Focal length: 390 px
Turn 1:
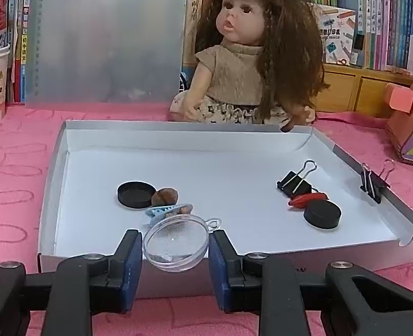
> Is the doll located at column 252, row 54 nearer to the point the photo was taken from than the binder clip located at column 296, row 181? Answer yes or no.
no
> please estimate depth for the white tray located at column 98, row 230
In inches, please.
around 11.3 in
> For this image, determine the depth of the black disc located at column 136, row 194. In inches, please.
around 12.9 in
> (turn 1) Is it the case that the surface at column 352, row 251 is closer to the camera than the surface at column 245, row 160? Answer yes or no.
yes
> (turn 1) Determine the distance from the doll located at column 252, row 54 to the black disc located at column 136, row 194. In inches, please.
around 10.3 in
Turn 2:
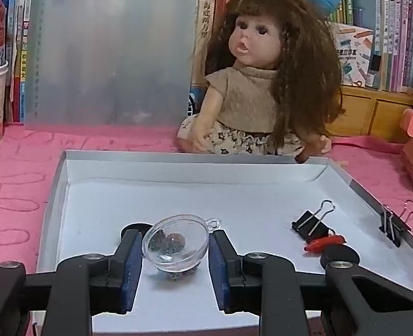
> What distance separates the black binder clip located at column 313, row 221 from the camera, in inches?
around 13.8 in
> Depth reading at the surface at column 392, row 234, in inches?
around 12.9 in
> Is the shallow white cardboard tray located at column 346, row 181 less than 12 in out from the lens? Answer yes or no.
no
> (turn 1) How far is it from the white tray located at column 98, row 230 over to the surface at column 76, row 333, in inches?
around 9.1 in
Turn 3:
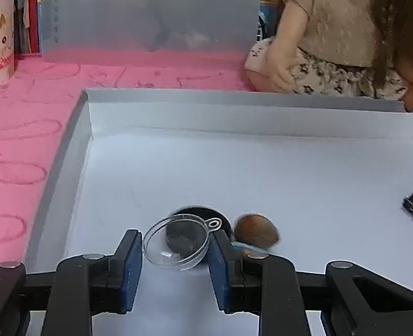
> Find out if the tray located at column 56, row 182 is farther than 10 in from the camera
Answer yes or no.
no
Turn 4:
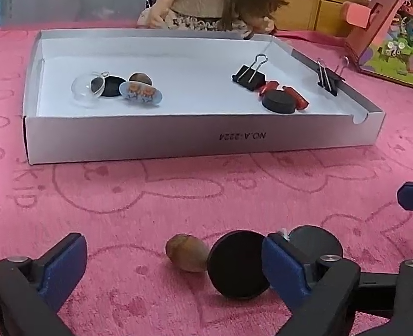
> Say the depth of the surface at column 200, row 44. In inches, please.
around 18.3 in
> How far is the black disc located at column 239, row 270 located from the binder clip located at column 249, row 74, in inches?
around 10.9 in
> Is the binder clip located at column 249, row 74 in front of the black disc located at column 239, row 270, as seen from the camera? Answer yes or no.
no
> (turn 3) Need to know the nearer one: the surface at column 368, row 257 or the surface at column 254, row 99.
the surface at column 368, row 257
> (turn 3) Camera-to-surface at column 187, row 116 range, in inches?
around 10.6 in
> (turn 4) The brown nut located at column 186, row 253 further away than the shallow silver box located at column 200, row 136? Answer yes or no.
no
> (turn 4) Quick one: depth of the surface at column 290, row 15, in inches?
around 25.5 in
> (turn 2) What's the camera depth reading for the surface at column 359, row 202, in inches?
around 15.2 in
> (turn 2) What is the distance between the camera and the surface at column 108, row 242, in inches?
around 11.8 in
